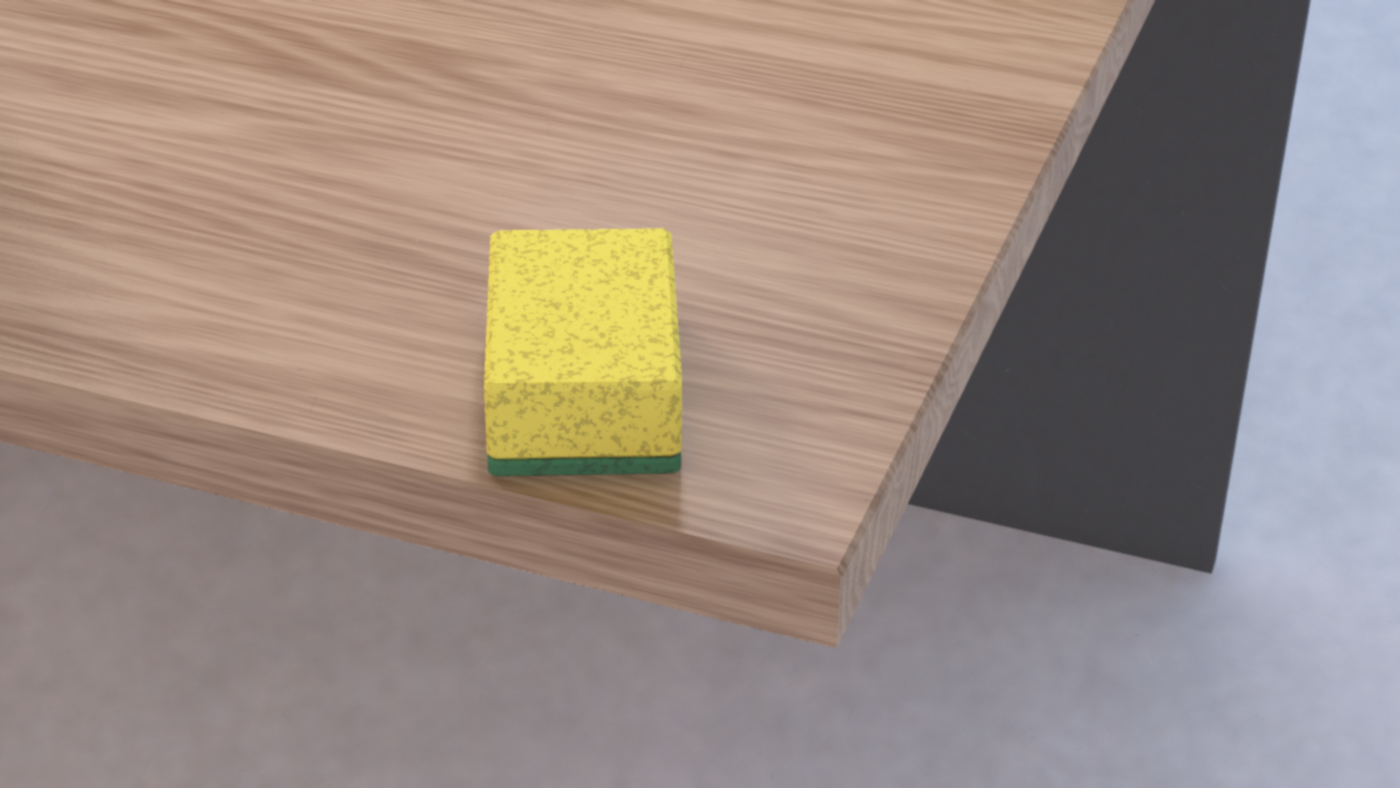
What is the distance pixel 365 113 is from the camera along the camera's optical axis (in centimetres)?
95.8

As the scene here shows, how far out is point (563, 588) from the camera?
80.82 inches

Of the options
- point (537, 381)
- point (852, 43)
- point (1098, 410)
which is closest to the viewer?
point (537, 381)

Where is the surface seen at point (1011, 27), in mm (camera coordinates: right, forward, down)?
(126, 1025, -148)

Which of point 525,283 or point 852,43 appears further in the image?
point 852,43

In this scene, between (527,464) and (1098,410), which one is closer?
(527,464)

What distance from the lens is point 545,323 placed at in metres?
0.781

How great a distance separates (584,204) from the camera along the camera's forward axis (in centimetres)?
90.6

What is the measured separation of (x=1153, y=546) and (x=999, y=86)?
1158mm

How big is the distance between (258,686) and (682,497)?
124.7 centimetres

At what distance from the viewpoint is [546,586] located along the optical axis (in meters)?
2.055

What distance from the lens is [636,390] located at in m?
0.756

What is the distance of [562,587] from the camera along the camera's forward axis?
205.4 centimetres

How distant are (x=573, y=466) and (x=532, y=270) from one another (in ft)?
0.237

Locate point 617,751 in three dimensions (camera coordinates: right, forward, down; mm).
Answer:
(-62, 1897, 268)

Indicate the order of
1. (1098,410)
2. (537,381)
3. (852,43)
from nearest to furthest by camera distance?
(537,381) < (852,43) < (1098,410)

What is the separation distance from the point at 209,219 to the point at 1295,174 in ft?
6.249

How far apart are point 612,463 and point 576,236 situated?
90mm

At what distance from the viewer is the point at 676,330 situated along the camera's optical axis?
2.562 feet

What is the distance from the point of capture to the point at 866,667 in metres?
1.979

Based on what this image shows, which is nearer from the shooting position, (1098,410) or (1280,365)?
(1098,410)

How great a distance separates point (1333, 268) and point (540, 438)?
1837 mm

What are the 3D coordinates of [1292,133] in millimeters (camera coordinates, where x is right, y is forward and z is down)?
(630, 2690, -277)
